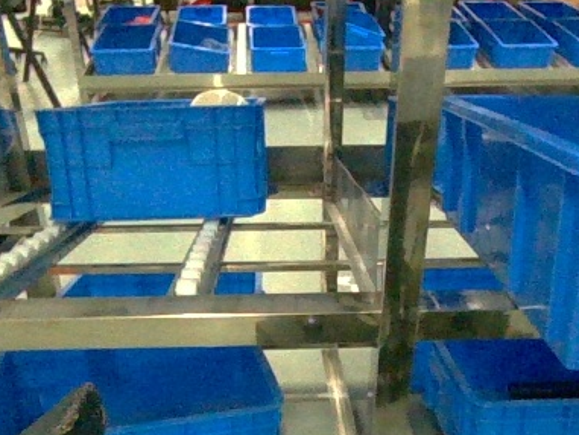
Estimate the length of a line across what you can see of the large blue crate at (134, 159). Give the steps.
Real span ≈ 30.6 cm
Opposite edges: (47, 162), (266, 156)
Apparent span = sqrt((266 - 47)^2 + (162 - 156)^2) = 219 px
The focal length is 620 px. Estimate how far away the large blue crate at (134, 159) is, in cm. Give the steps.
Distance from the camera = focal length * real span / apparent span = 620 * 30.6 / 219 = 86.6 cm
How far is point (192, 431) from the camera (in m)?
0.819
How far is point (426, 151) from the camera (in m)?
0.524
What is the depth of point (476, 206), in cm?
71.2
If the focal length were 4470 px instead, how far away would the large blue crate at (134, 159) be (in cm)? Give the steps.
Distance from the camera = focal length * real span / apparent span = 4470 * 30.6 / 219 = 624.6 cm
